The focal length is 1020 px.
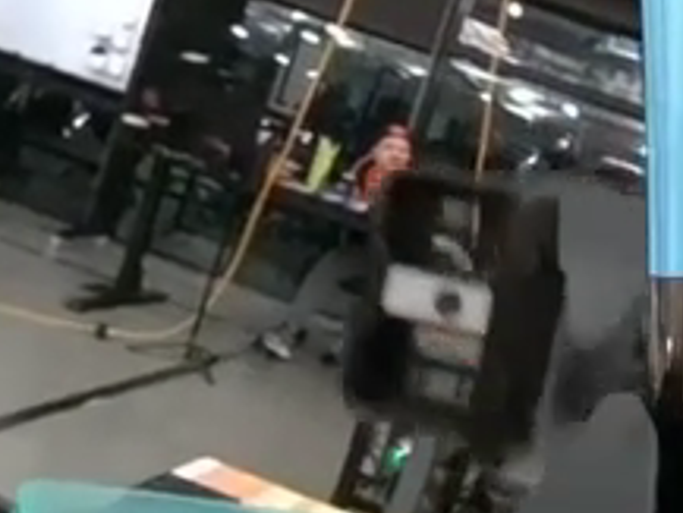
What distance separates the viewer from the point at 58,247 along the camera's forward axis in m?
5.053

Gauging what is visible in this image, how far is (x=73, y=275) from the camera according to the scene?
15.446 ft

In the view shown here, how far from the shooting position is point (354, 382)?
218mm

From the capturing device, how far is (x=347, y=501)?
8.697ft

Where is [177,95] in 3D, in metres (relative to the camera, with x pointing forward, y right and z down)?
(4.187, -0.599, -0.619)

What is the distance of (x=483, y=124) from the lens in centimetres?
472.4

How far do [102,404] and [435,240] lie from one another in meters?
3.296

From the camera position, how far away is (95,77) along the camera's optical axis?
5.158m

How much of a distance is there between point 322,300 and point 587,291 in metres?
4.281

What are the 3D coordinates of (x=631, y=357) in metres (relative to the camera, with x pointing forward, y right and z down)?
(0.179, 0.052, 0.018)

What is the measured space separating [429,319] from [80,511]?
1.497ft

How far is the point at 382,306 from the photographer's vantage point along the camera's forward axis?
0.705 ft

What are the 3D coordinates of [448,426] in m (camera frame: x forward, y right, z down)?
(0.206, 0.022, 0.034)

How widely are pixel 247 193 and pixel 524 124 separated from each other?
1.369 metres

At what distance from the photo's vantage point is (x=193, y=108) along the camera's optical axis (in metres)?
4.172

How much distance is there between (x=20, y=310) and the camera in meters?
4.148
